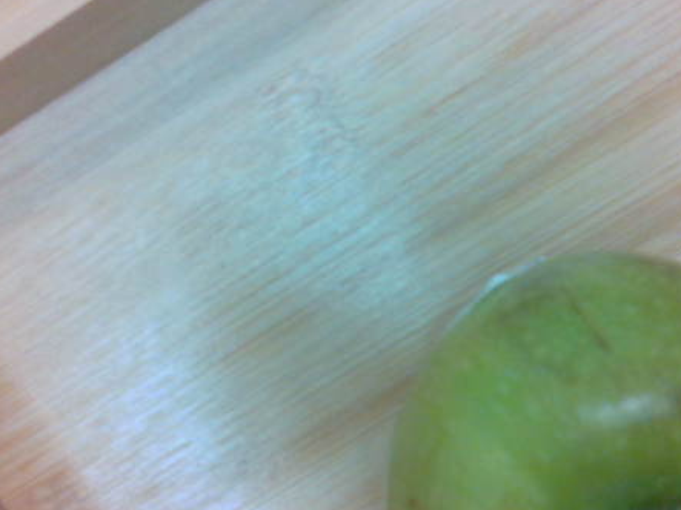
From where the picture was taken, the spot at column 111, row 228 is about 178 mm away.
Looking through the camera, the spot at column 363, row 109 is about 174 mm away.
The direct distance between the spot at column 60, row 65 and the spot at column 217, row 151 works out to 32 mm.
From the viewpoint of this photo, the spot at column 338, row 154 is 175 mm away.
The camera is separated from the spot at column 60, row 65 by 160 mm.
From the viewpoint of this photo, the spot at column 111, row 243 is 178 mm away.
